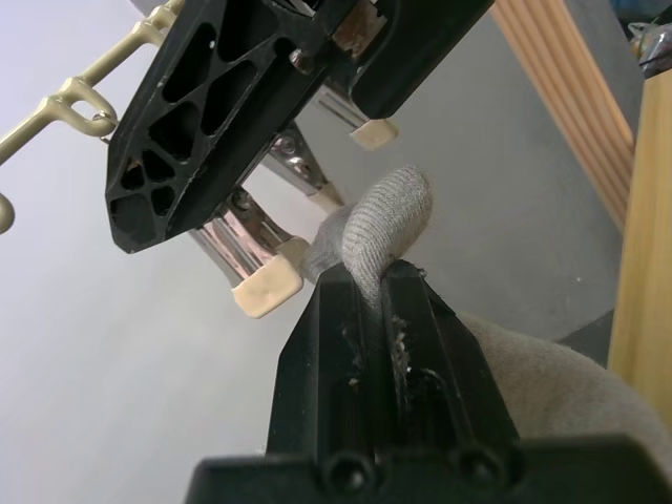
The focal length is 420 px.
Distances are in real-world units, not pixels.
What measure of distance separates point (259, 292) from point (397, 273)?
0.162 feet

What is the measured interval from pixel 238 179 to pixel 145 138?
0.023m

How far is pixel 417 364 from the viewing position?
66mm

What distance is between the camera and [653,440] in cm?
9.7

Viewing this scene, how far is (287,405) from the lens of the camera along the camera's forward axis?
6.6 centimetres

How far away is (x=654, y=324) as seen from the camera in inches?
8.91

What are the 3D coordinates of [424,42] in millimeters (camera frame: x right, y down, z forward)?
(16, -39, 77)

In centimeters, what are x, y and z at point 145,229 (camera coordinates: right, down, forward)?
(-5.4, -0.6, 11.5)

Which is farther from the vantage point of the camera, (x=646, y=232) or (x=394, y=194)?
(x=646, y=232)

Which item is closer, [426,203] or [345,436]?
[345,436]

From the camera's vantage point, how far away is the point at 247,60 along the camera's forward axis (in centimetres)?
8.2

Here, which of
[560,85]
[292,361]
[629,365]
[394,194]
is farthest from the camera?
[560,85]

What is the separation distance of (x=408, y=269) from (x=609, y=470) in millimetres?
51

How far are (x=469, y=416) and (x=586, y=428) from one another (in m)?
0.054

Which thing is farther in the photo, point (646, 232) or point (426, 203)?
point (646, 232)

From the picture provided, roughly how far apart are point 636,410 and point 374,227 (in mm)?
79

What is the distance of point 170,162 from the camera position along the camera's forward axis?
0.317 feet

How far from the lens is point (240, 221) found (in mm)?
118

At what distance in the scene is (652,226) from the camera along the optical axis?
0.267 meters

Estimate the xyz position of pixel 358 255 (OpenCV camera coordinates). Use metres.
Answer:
(0.004, 0.001, 0.091)

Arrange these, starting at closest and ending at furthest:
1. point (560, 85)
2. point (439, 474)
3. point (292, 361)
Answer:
point (439, 474), point (292, 361), point (560, 85)

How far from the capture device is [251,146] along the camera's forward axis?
0.095 m

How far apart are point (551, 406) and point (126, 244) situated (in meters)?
0.123
